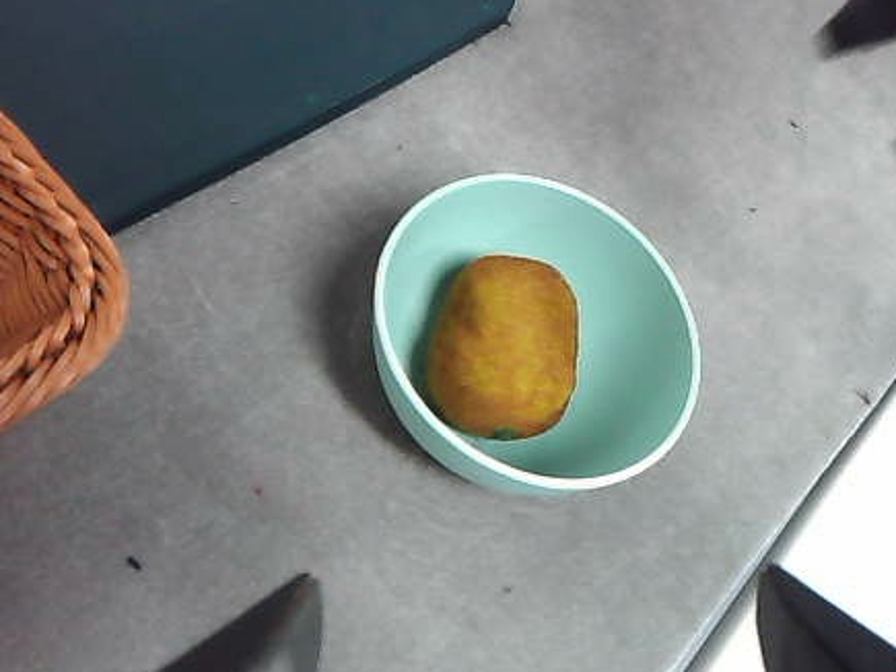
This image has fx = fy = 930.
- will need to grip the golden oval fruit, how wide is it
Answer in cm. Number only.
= 5.2
